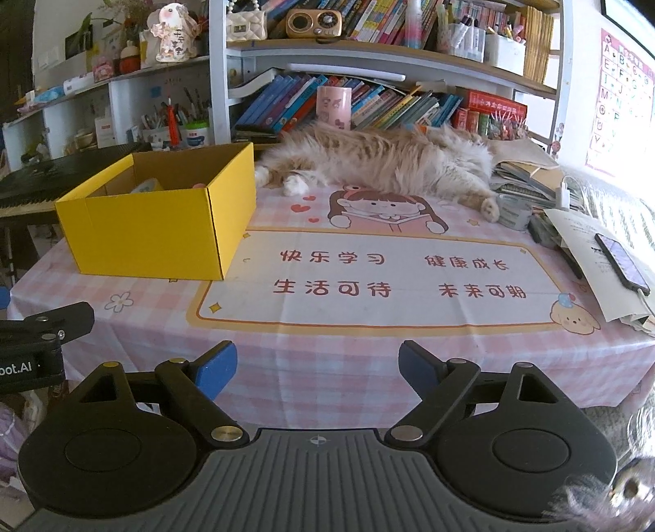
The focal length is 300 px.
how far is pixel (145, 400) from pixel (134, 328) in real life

Estimated: 0.258 meters.

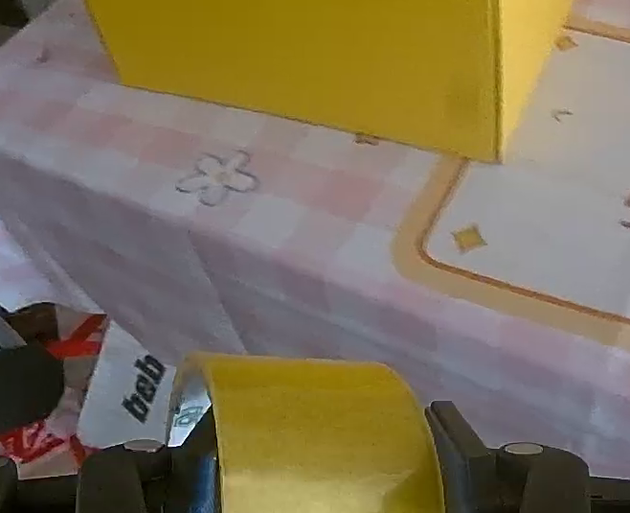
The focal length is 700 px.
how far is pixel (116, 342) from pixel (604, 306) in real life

Estimated: 0.795 meters.

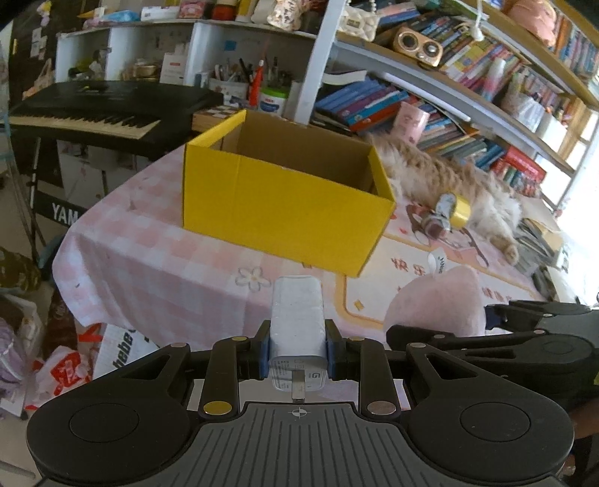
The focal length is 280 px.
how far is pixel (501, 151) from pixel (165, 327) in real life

Estimated: 1.031 meters.

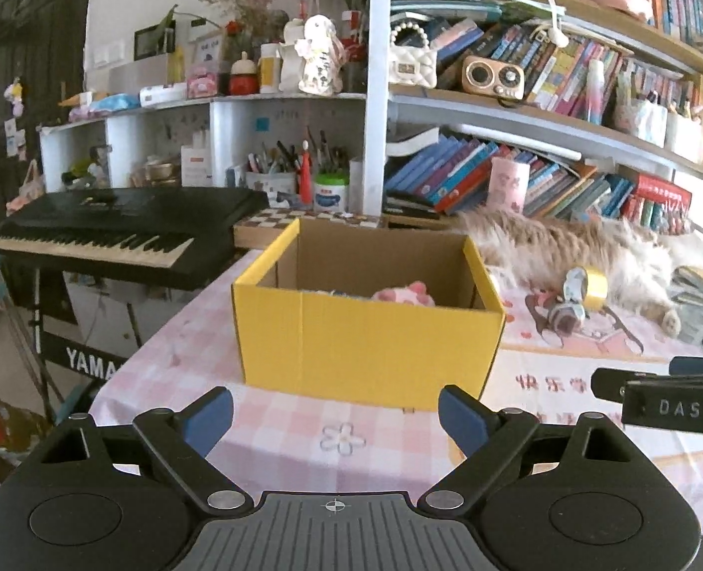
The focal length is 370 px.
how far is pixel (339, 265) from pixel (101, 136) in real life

Estimated: 1.190 meters.

